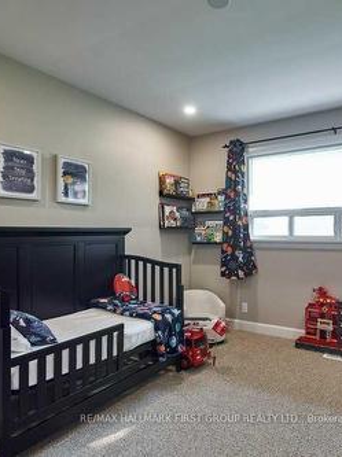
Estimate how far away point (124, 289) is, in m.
2.945
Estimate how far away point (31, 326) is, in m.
1.857
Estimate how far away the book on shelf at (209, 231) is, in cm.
398.2
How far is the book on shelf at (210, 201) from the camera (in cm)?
395.3
